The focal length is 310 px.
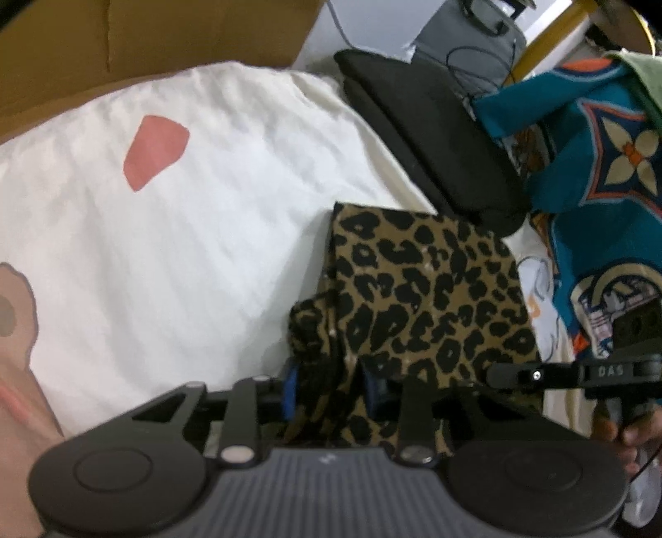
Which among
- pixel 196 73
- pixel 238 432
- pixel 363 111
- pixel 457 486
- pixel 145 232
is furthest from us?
pixel 363 111

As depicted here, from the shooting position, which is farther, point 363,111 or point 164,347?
point 363,111

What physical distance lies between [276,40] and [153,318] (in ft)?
1.011

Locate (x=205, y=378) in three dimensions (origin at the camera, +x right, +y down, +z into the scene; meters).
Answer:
(-0.068, 0.046, 0.148)

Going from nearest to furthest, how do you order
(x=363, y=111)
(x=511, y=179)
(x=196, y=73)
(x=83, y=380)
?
1. (x=83, y=380)
2. (x=196, y=73)
3. (x=363, y=111)
4. (x=511, y=179)

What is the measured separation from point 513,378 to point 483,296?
7.0 cm

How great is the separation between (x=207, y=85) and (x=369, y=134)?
6.25 inches

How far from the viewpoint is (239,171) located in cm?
19.9

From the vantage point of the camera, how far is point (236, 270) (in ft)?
0.586

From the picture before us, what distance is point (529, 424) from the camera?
5.9cm

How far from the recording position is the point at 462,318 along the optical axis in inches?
8.30

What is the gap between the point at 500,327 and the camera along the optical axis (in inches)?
8.50

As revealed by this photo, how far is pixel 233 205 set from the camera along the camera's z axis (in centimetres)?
19.1

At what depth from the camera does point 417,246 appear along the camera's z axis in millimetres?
199

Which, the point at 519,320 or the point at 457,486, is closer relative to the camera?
the point at 457,486

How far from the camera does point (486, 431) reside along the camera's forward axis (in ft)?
0.202

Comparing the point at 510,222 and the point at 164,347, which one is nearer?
the point at 164,347

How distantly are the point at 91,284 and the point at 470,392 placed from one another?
0.629 ft

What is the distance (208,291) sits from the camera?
0.166 m

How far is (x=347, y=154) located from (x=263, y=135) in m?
0.076

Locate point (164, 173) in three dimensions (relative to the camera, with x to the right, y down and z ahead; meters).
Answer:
(-0.116, -0.082, 0.174)

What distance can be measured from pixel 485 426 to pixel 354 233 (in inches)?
5.67

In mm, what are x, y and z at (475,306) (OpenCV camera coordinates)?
(113, 12, 218)
